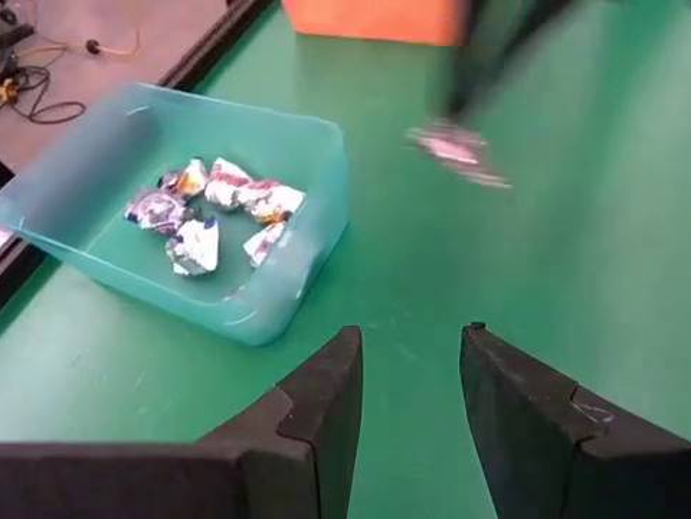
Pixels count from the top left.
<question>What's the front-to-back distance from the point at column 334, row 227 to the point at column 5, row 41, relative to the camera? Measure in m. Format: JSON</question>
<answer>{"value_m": 2.170}</answer>
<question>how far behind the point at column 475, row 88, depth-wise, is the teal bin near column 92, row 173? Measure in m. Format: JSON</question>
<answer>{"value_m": 0.142}</answer>
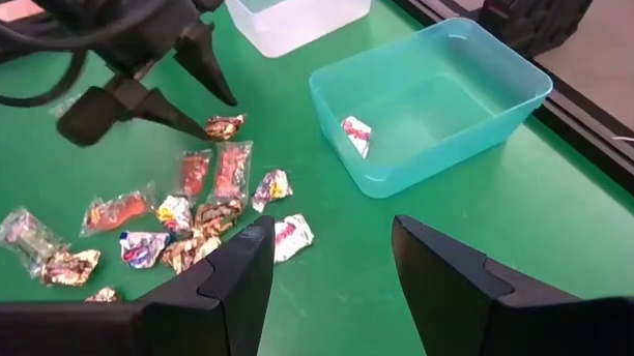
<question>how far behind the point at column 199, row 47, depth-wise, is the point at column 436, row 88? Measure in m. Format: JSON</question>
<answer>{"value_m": 0.087}</answer>
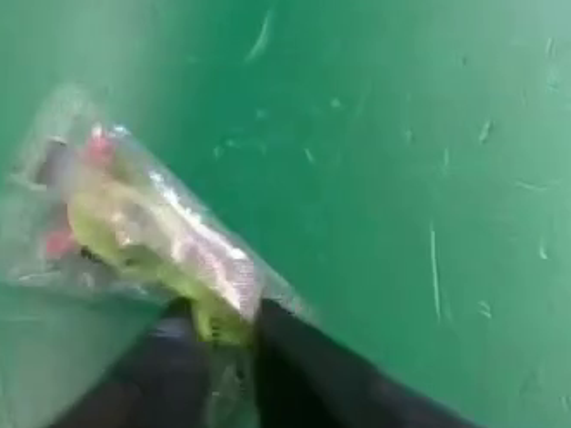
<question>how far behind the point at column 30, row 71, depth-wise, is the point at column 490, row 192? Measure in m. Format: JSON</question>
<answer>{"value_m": 0.021}</answer>
